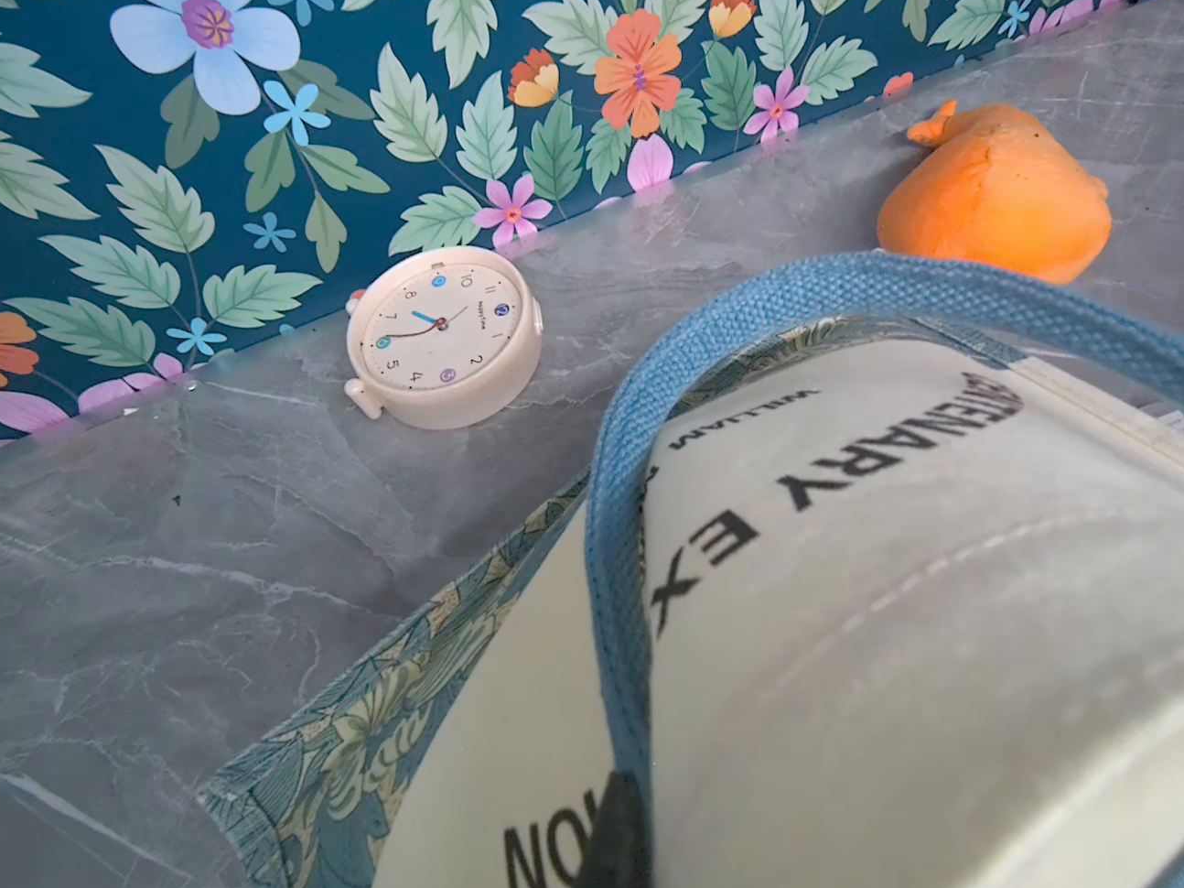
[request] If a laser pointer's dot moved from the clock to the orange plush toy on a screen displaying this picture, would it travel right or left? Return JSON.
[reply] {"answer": "right"}
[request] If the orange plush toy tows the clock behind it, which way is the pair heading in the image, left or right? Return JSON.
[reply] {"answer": "right"}
